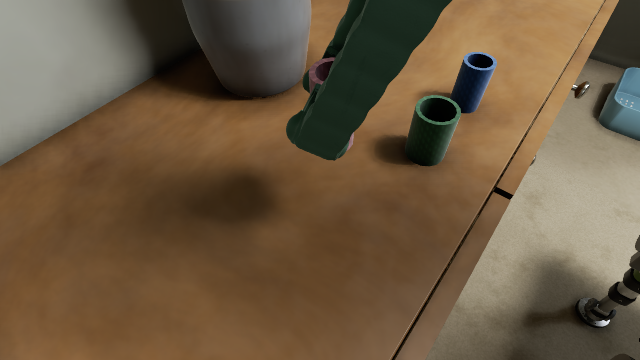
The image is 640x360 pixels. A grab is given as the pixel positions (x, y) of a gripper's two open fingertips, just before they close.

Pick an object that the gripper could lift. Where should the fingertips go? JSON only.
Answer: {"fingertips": [[400, 123], [462, 139]]}

